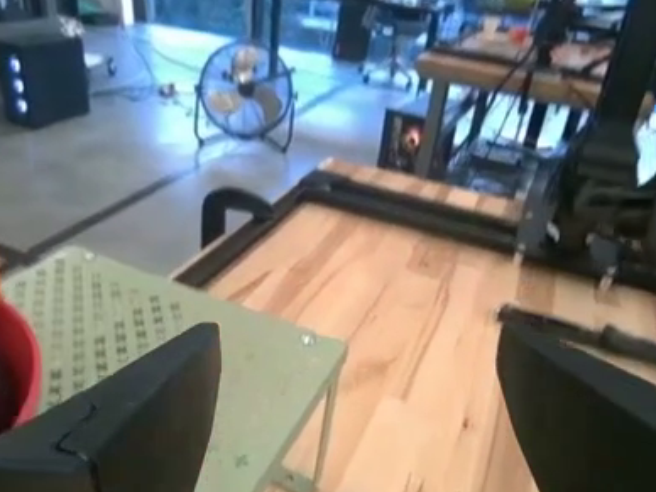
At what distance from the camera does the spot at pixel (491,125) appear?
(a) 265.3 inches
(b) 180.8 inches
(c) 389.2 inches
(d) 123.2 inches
d
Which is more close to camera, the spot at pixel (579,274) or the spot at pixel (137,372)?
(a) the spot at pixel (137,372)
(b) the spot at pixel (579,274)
a
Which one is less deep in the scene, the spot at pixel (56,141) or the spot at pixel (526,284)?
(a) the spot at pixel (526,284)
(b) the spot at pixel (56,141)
a
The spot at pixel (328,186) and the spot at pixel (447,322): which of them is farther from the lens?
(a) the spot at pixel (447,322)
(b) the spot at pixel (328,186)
b
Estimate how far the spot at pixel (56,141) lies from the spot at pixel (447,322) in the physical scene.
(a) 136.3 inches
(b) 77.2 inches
a
